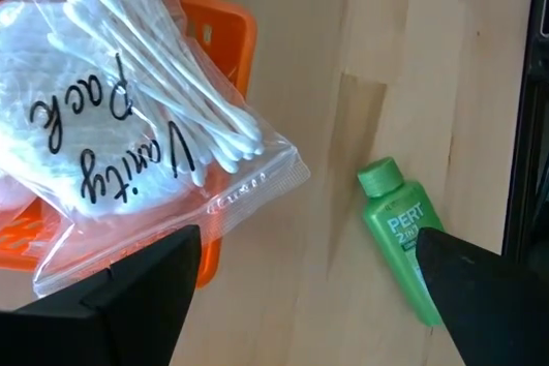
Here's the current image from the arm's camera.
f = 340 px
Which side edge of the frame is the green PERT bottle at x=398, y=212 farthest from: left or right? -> Left
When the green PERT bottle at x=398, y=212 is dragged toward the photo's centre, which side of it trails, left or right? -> Right
